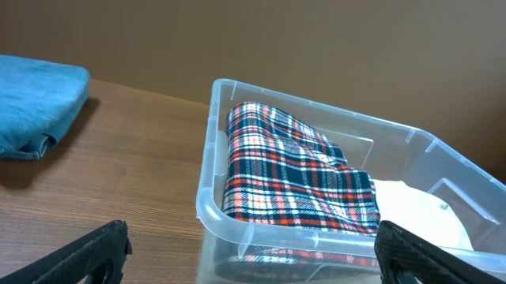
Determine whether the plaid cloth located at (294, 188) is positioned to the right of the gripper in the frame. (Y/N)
Y
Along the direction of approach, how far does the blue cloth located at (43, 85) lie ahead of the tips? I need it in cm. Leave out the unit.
30.7
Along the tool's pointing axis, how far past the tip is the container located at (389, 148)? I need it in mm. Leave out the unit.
335
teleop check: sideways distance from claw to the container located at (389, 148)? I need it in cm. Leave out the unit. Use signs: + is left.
-24.0
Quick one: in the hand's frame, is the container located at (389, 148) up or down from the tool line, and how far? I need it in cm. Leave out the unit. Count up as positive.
-13.8
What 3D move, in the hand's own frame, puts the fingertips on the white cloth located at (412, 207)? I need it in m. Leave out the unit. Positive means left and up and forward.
-0.216, -0.162, 0.204
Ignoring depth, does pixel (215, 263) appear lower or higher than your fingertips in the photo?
lower
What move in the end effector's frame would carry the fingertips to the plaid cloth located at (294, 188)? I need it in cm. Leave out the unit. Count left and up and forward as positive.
-3.9, -7.5, 13.1
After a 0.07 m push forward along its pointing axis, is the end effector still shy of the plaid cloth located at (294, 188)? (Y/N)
Y
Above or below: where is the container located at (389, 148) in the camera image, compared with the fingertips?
above
